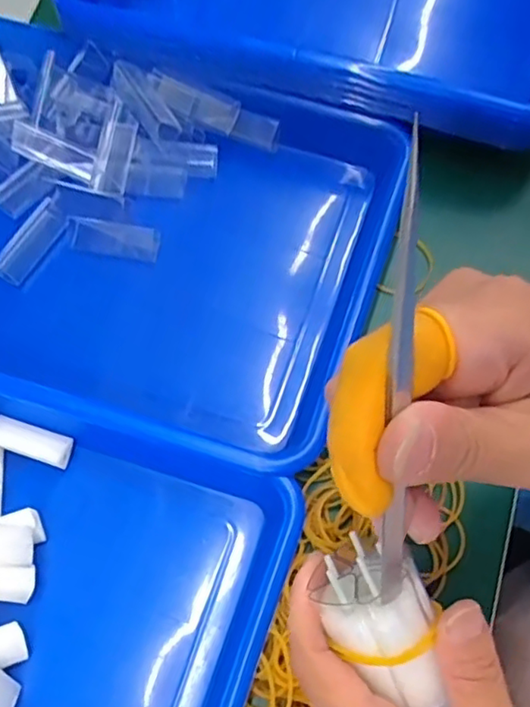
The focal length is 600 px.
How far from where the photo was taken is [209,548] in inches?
12.41

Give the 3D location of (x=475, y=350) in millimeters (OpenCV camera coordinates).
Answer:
(54, 2, 160)

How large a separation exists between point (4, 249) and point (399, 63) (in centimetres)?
29.0

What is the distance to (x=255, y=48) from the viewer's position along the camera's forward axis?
17.10 inches

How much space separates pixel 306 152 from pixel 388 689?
354 mm

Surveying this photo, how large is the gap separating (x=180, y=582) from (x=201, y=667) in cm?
4.8

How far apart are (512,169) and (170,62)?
0.232 metres

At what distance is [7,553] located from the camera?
0.958ft

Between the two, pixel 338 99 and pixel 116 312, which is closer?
pixel 116 312

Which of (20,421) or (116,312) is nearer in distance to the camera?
(20,421)

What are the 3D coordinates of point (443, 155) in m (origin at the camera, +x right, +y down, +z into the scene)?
(0.120, -0.120, 0.462)

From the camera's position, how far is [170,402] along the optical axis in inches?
14.11

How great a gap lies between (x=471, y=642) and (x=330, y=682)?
0.160 feet

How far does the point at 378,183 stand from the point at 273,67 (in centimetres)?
9.4

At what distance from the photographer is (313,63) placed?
1.410 ft

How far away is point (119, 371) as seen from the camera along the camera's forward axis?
36.9cm

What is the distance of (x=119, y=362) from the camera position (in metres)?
0.374

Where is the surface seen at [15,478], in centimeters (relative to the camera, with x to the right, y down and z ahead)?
(-14.0, 7.4, 32.9)

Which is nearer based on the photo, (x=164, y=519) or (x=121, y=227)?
(x=164, y=519)

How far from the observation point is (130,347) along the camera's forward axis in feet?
1.256

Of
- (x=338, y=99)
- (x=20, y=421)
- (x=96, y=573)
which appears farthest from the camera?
(x=338, y=99)

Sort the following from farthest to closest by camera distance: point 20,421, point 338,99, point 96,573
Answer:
point 338,99 > point 20,421 > point 96,573

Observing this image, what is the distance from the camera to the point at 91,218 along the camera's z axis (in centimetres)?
41.1
